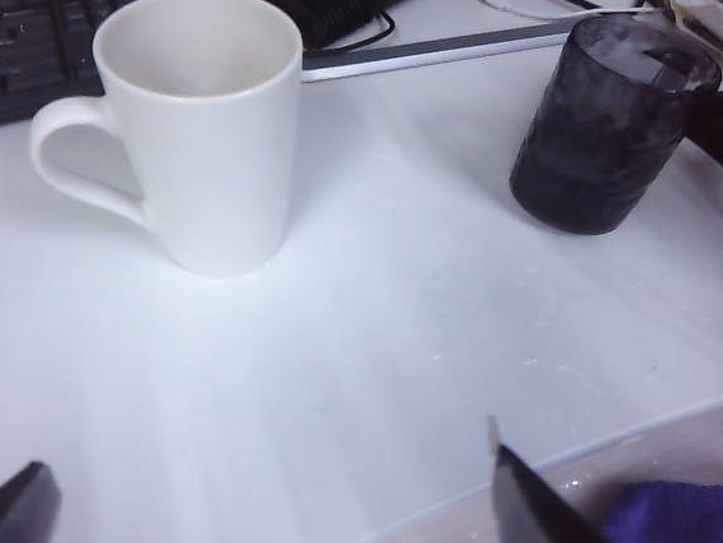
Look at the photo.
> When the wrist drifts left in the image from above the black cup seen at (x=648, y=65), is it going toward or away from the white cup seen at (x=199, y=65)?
toward
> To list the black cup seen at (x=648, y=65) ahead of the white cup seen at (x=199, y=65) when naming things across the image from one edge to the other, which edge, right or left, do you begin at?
right
